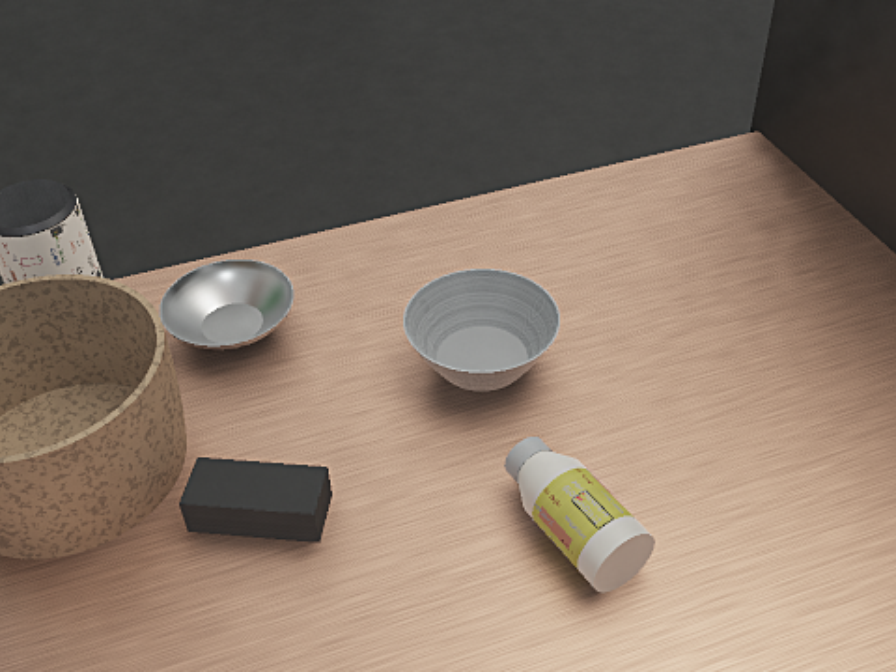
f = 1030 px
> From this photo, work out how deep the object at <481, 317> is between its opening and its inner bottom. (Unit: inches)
1.5 inches
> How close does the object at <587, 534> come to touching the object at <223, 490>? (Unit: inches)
4.4 inches
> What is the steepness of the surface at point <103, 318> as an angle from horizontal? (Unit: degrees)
89 deg
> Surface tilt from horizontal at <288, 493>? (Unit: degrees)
0 deg
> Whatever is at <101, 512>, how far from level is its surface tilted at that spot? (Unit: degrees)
85 deg
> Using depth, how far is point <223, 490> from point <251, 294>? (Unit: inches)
8.5 inches
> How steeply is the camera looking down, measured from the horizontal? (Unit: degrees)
42 deg
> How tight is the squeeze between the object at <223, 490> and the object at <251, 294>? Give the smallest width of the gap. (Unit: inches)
4.2 inches
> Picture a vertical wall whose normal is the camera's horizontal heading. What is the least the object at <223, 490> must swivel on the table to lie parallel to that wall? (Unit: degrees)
7 deg
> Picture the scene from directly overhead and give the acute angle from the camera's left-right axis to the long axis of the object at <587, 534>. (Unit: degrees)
57 deg
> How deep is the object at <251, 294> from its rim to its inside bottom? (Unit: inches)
0.9 inches
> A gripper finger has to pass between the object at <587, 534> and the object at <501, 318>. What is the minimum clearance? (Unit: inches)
2.3 inches
